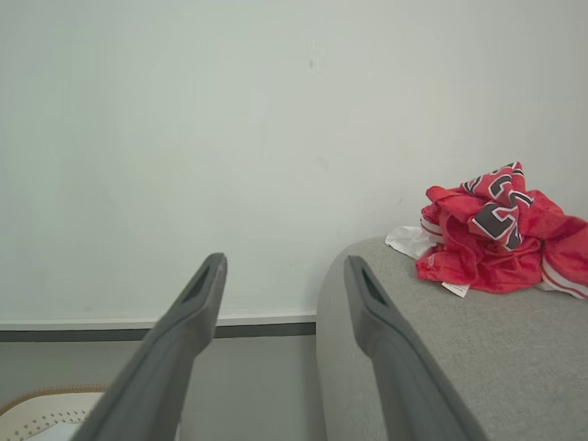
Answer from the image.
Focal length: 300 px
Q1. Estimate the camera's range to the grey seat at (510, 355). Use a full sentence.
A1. The distance from the camera to the grey seat at (510, 355) is 24.3 centimetres.

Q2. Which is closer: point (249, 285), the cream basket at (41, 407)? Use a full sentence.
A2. Of the cream basket at (41, 407) and point (249, 285), the one nearer the lens is the cream basket at (41, 407).

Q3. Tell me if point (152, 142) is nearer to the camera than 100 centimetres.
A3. yes

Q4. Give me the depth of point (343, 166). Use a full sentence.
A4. From where the picture was taken, point (343, 166) is about 57.8 centimetres away.

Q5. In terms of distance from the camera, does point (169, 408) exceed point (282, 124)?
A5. no

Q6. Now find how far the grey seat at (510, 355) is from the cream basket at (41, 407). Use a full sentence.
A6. The estimated distance from the grey seat at (510, 355) to the cream basket at (41, 407) is 64.5 centimetres.

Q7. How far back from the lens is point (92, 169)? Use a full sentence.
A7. Relative to the camera, point (92, 169) sits at a depth of 56.2 centimetres.

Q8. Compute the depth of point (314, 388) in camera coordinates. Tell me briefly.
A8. The distance between the lens and point (314, 388) is 59.8 centimetres.

